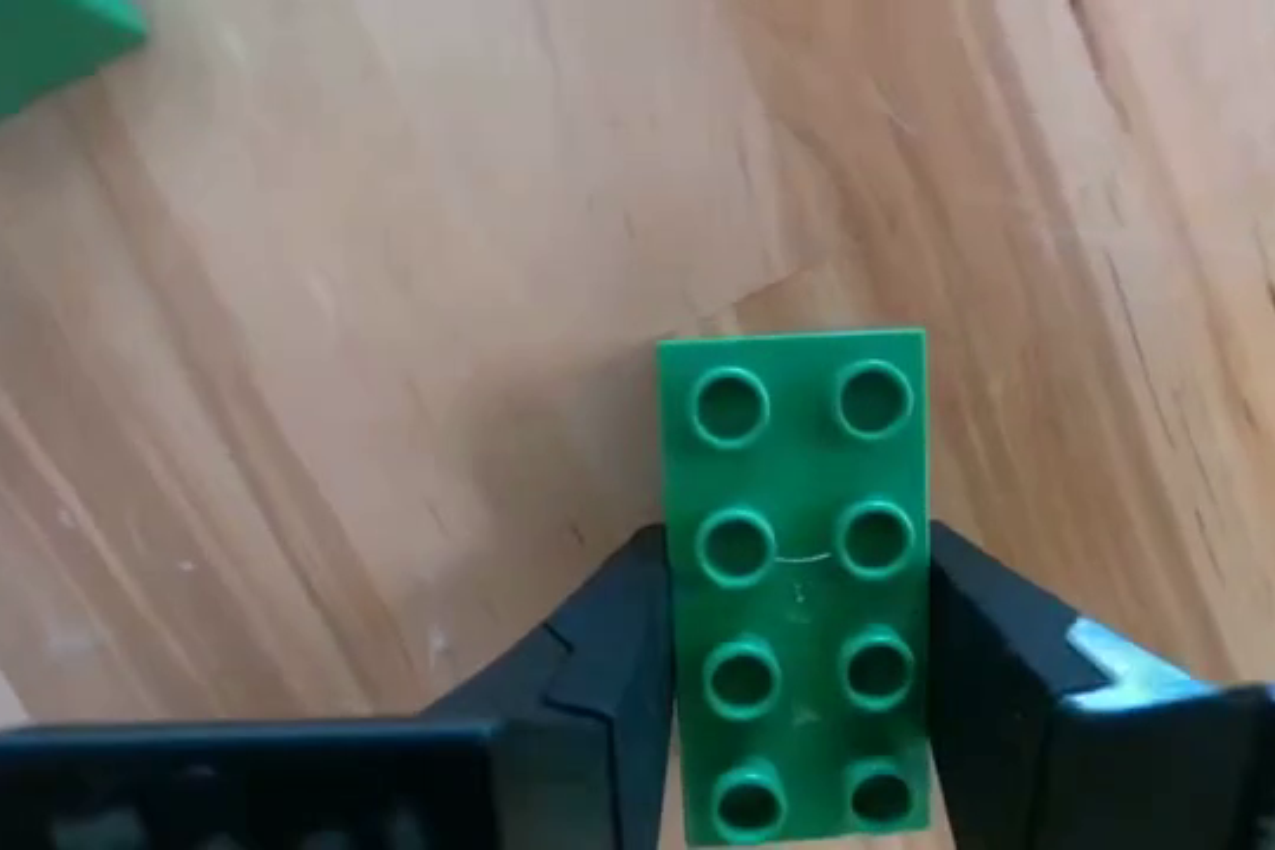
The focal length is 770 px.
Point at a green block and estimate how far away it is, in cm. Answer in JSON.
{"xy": [796, 480], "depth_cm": 8.9}
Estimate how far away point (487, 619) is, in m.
0.106
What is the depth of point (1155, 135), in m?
0.100
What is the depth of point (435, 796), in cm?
3.7
